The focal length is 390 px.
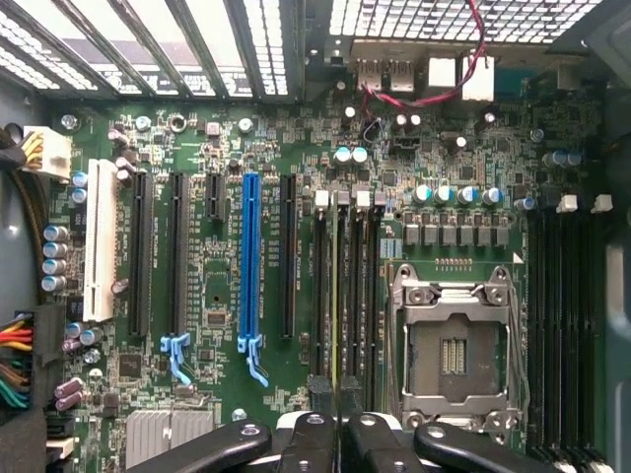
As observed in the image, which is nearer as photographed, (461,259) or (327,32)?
(327,32)

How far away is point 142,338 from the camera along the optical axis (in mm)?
219

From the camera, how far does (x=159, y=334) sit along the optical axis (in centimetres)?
21.9

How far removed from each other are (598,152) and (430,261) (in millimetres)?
123

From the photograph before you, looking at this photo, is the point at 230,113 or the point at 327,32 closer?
the point at 327,32

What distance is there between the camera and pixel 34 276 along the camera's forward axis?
215mm

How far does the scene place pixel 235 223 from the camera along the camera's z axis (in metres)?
0.222

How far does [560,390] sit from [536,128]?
0.507 feet

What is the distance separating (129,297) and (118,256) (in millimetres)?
26

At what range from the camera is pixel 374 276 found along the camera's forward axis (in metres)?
0.222

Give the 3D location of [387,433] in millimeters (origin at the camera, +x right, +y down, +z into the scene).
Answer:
(18, 46, 93)

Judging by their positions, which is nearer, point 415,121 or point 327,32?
point 327,32

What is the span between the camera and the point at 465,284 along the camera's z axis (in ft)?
0.731

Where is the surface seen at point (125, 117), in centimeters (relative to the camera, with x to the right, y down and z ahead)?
(-10.9, -7.1, 22.2)

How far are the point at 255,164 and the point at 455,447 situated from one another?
17.9cm

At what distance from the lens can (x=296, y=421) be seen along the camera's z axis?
0.326 ft

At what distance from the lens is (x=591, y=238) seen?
0.226 m
